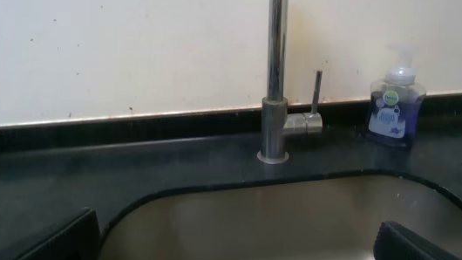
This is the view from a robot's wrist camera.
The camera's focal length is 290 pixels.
Which way should the end effector shift to line up with the faucet, left or right?
Answer:
right
Is the soap bottle positioned less than 90 cm from the arm's fingertips? (Y/N)
Answer:
Y
How much approach distance remains between the fingertips and the faucet (centimeters)?
Answer:
30.9
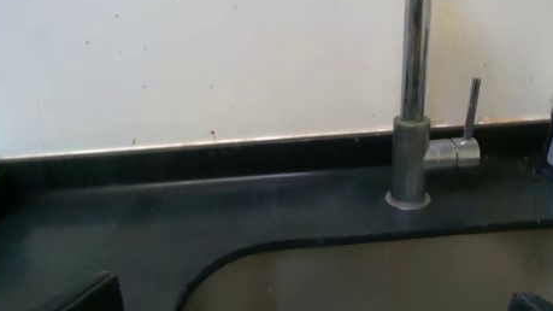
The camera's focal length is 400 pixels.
Which way should the end effector shift to line up with the faucet, left or right?
Answer:
right
How much approach distance remains between the fingertips and the faucet (centimeters)?
Answer:
30.2
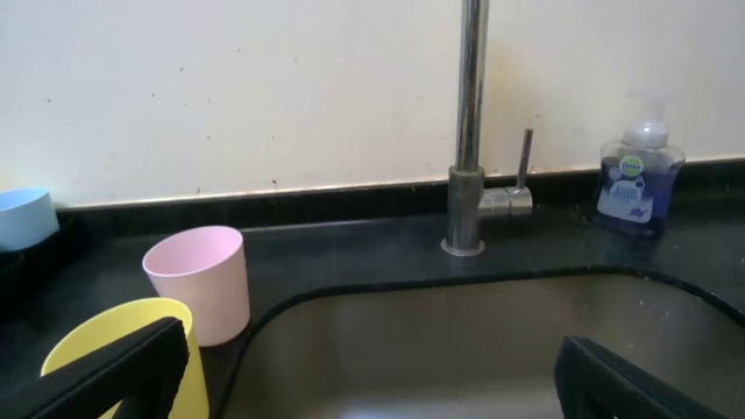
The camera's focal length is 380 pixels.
Which way should the end effector shift to line up with the yellow cup seen at (130, 315), left or right?
Answer:
left
How much approach distance remains between the fingertips and the yellow cup seen at (130, 315) (centimeters)?
Answer:
11.3
